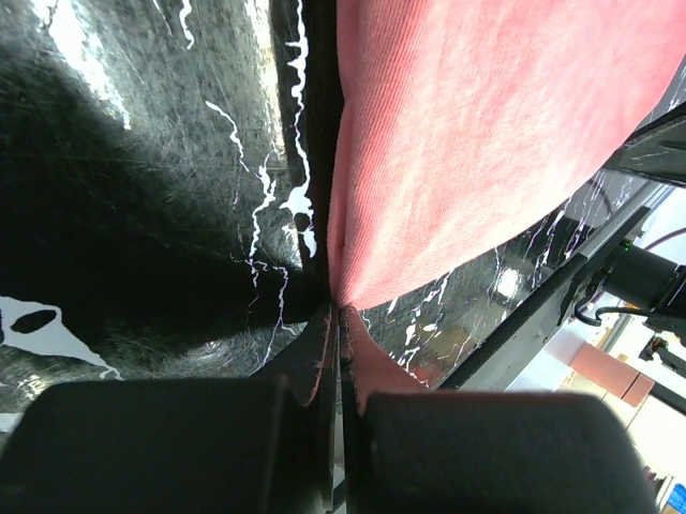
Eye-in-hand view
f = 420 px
Operator: Measure how far point (123, 43) and point (338, 253) are from each other.
(A) 14.1 inches (B) 6.6 inches (C) 3.1 inches (D) 1.4 inches
Robot: (C) 3.1 inches
Operator: Given point (356, 180) and point (123, 43), return the one farther from the camera.
(A) point (356, 180) (B) point (123, 43)
Robot: (A) point (356, 180)
Operator: Roughly how far is point (177, 241) from point (212, 90) in the actual scene?
(A) 1.4 inches (B) 3.0 inches (C) 2.0 inches
Robot: (A) 1.4 inches
Operator: If I'm looking through this camera, how far away is point (455, 67)?
(A) 7.3 inches (B) 4.7 inches (C) 11.5 inches
Robot: (B) 4.7 inches
Operator: Measure the straight-line distance from point (143, 287) to point (455, 67).
(A) 4.0 inches (B) 1.4 inches (C) 2.4 inches (D) 0.9 inches
Robot: (A) 4.0 inches
